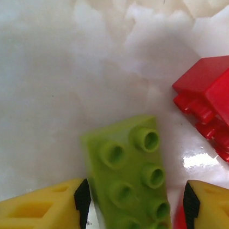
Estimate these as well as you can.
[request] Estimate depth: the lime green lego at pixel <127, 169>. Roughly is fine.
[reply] I'd estimate 9 centimetres.
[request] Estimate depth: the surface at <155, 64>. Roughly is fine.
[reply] I'd estimate 9 centimetres.
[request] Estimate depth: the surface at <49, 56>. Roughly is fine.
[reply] I'd estimate 9 centimetres.
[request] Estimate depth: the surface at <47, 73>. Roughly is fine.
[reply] I'd estimate 9 centimetres.
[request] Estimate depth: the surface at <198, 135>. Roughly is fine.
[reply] I'd estimate 10 centimetres.
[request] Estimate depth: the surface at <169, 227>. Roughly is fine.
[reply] I'd estimate 10 centimetres.
